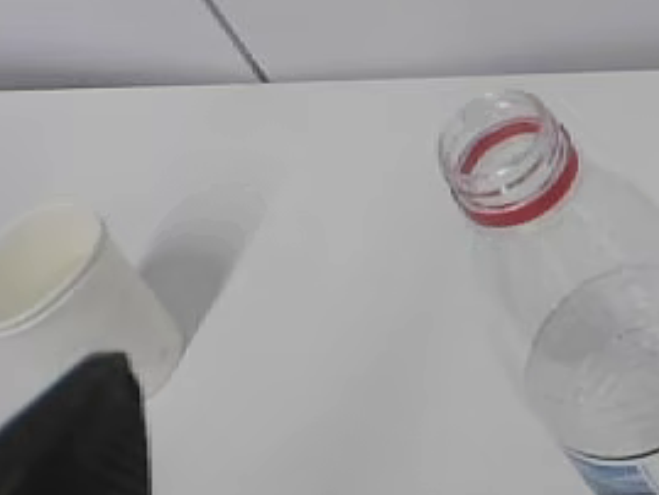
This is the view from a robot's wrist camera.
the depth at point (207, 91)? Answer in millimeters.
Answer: 750 millimeters
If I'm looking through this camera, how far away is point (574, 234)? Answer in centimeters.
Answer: 29.1 centimeters
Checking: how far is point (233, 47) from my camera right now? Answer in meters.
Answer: 0.753 meters
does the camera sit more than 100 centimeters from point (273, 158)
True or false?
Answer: false
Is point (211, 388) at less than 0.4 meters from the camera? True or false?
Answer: false
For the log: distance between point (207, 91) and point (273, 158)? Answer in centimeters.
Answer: 9.6 centimeters
